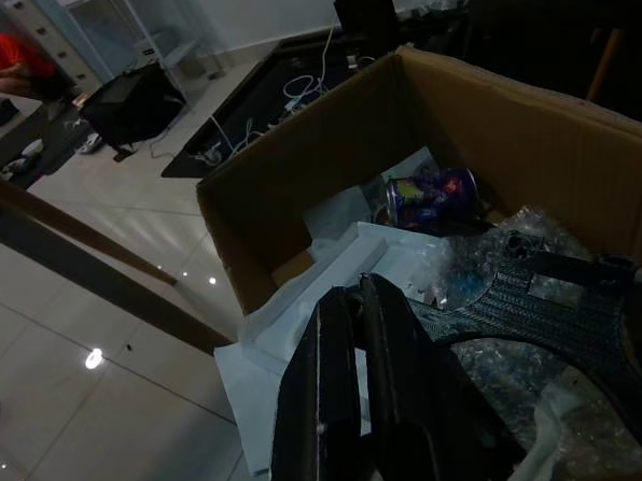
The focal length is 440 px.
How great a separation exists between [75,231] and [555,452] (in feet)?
3.10

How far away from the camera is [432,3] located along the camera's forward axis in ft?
4.35

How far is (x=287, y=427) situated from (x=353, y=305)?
34 mm

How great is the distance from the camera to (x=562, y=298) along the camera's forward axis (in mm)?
104

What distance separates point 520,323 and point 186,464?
0.94 metres

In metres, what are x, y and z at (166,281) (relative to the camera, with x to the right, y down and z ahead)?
(-0.433, 0.115, 1.215)

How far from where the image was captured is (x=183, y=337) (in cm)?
74.8

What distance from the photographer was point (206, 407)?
3.055ft

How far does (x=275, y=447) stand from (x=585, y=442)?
0.14m

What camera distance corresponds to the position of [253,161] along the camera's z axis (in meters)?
0.42

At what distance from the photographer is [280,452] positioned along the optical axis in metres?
0.07

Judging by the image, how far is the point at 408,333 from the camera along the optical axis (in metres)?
0.08

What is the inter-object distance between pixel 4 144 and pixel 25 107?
0.229 feet

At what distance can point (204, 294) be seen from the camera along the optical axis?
1158mm

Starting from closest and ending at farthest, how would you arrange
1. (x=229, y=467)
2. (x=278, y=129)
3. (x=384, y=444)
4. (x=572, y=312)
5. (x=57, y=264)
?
(x=384, y=444)
(x=572, y=312)
(x=278, y=129)
(x=57, y=264)
(x=229, y=467)

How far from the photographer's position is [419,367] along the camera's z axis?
0.241 ft

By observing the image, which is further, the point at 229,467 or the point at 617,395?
the point at 229,467

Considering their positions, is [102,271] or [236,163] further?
[102,271]

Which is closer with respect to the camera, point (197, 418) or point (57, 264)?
point (57, 264)

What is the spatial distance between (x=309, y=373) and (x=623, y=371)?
0.06 metres

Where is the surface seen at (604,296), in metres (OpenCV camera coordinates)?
(0.065, 0.013, 0.099)

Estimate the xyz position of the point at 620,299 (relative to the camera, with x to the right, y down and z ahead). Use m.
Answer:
(0.068, 0.013, 0.098)

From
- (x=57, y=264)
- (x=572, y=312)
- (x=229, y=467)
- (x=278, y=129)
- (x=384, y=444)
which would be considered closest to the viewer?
(x=384, y=444)
